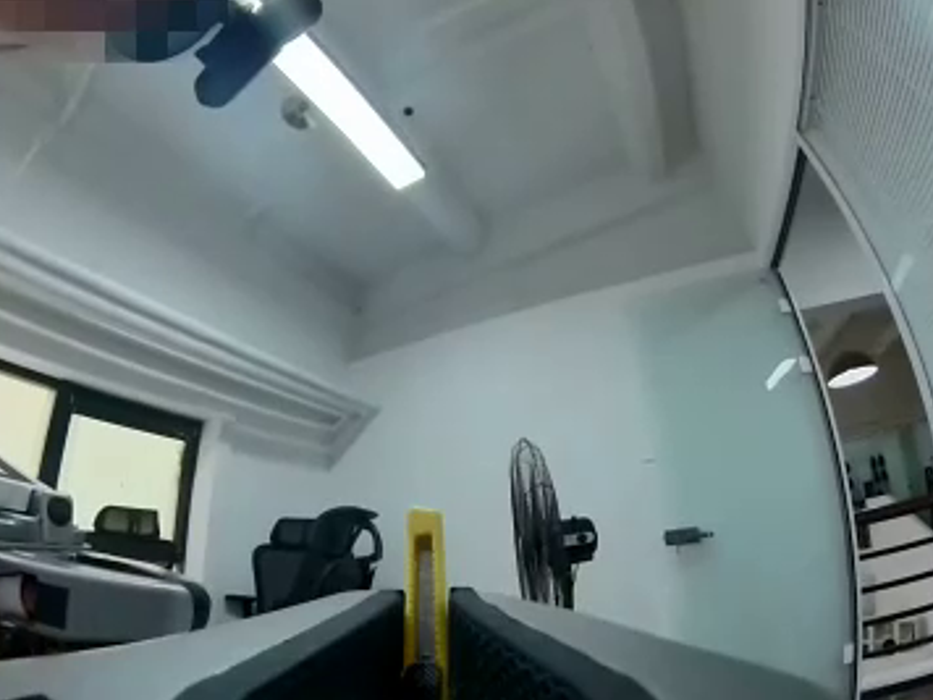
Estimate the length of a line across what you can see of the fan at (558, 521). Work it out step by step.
Actual size ≈ 27.9 cm
Edges: (515, 525), (591, 519)
Size in the image = sqrt((591 - 515)^2 + (525 - 519)^2) = 76 px
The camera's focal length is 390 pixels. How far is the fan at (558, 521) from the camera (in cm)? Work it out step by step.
Depth = focal length * actual size / size in the image = 390 * 27.9 / 76 = 143.2 cm
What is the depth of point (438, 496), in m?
2.54
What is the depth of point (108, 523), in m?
1.62
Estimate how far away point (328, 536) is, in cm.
111.5
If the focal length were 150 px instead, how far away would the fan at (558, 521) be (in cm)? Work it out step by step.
Depth = focal length * actual size / size in the image = 150 * 27.9 / 76 = 55.1 cm
